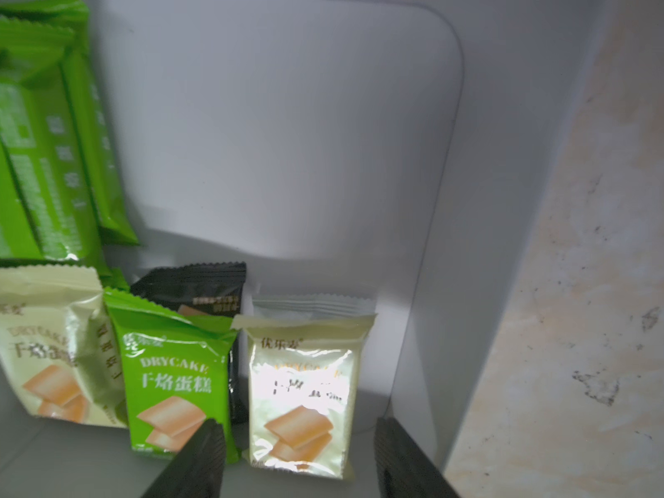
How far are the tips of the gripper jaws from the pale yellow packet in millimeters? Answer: 14 mm
